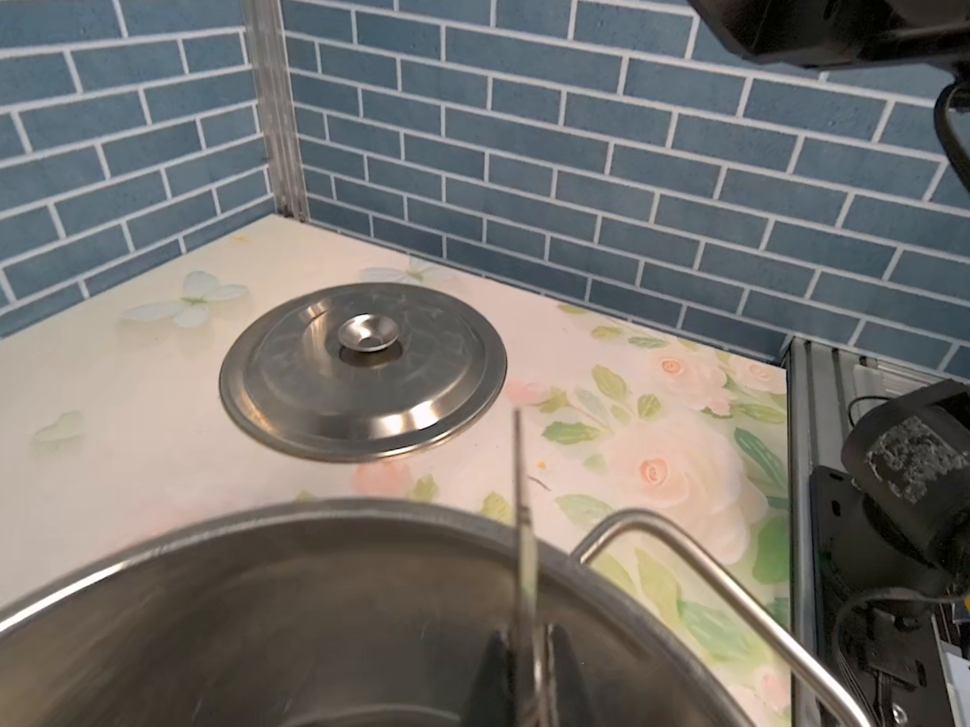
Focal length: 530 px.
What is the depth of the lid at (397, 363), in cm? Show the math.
Real size: about 25.1 cm
Opposite edges: (222, 399), (502, 343)
Apparent size = sqrt((502 - 222)^2 + (399 - 343)^2) = 286 px
Distance from the camera = focal length * real size / apparent size = 530 * 25.1 / 286 = 46.5 cm
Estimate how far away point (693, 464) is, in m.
0.454
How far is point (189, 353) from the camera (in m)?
0.497
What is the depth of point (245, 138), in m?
0.698
